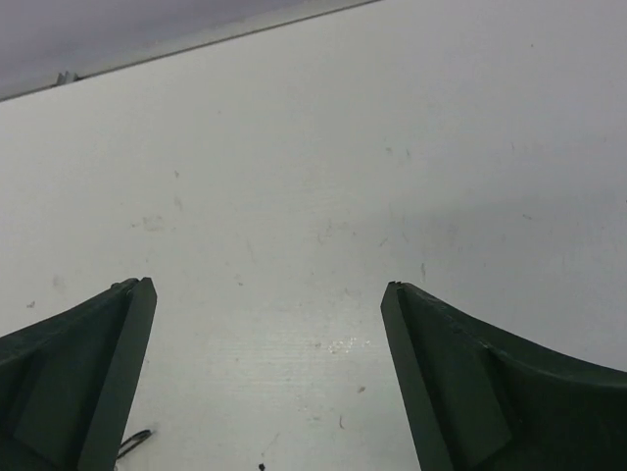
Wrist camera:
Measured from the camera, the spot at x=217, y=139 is 42.9 centimeters away.
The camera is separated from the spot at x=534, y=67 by 37.2 centimeters.
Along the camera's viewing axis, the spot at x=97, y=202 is 44.2 centimeters out.
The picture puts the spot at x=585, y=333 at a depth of 30.1 centimeters.
